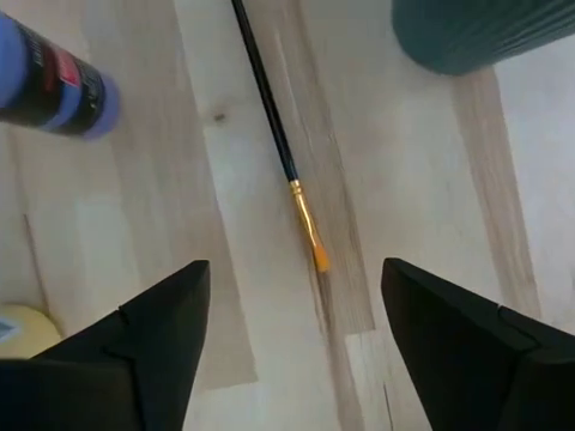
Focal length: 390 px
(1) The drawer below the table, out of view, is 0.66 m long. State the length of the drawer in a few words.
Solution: 0.66 m
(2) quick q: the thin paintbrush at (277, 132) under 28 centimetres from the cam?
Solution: Yes
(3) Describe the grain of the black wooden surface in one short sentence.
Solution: The wooden surface is pale rather than black, with streaks of darker grain.
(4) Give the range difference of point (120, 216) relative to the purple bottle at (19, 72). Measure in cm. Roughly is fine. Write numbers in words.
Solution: Seven centimetres
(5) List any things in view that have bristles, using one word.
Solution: Paintbrush
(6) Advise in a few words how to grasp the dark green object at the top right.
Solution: Gently, by its sides.
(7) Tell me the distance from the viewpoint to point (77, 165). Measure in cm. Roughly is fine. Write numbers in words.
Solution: Eighteen centimetres
